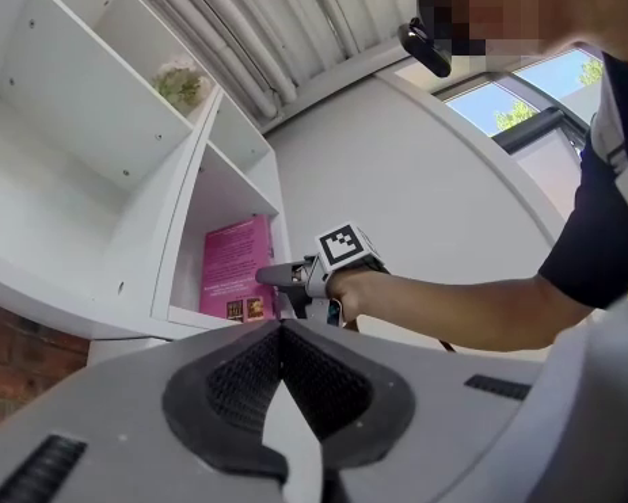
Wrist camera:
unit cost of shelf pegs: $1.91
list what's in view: A white shelf unit, a pink book, a pale flowery plant, a person holding a gripper with a black-and-white marker cube, a window, ceiling pipes, some brick and the near gripper's jaws.
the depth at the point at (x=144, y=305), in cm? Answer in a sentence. The range from the camera to the point at (x=144, y=305) is 15.0 cm.
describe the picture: Wide-angle view from a gripper looking up at a person using another handheld gripper at a pink book in a white shelf unit.
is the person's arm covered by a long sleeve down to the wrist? No, the forearm is bare.
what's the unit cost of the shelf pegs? $1.91 each
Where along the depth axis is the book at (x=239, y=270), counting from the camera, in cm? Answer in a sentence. The scene depth at the book at (x=239, y=270) is 40.2 cm.
